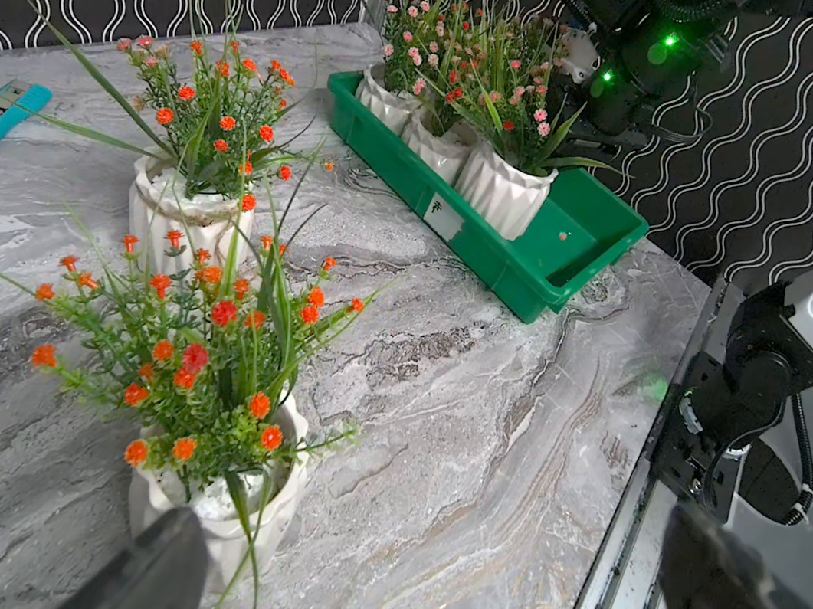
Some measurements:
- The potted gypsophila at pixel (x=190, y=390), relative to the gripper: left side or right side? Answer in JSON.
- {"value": "left"}
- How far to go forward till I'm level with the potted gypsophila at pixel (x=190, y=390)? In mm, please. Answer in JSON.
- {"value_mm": 98}
